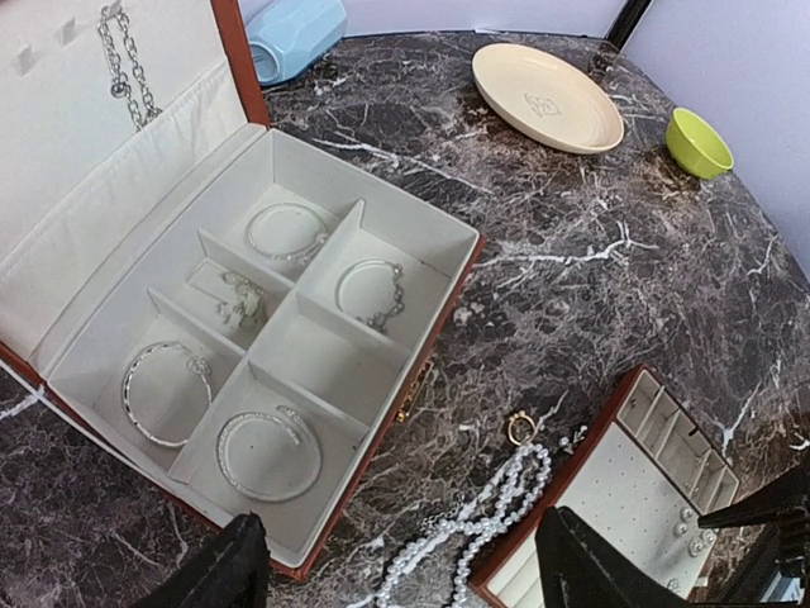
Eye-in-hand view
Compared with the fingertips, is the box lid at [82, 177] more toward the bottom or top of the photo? top
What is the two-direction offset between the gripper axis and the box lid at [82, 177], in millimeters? 170mm left / 75mm up
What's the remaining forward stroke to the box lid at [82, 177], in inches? 5.2in
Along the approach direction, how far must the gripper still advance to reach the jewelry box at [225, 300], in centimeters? 19.0cm
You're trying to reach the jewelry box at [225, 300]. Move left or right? left
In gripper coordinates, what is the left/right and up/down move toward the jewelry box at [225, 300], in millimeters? 116mm left / 22mm down
